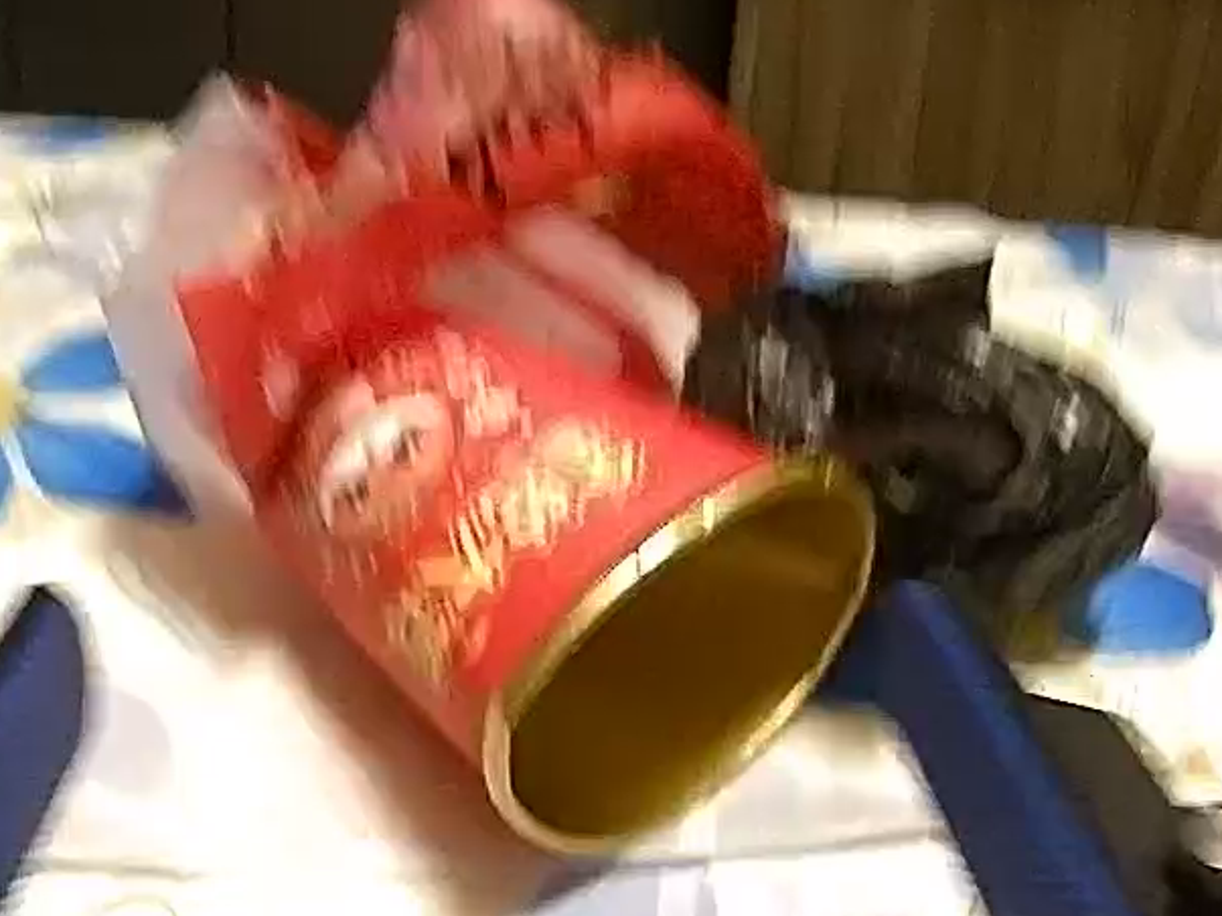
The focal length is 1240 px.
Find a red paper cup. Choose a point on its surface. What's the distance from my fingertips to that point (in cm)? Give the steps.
Where the fingertips would meet: at (490, 604), depth ~ 13.1 cm
Red paper cup: at (590, 578), depth ~ 13.2 cm
Forward = object depth - fingertip depth = 13.2 - 13.1 = 0.1 cm
Right of the fingertips ~ 1.1 cm
Down from the fingertips ~ -0.2 cm
Total distance = sqrt(forward**2 + right**2 + down**2) = sqrt(0.1**2 + 1.1**2 + (-0.2)**2) = 1.1 cm
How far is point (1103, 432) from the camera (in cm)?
19.4
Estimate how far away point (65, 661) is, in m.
0.106
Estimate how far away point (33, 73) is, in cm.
118.9
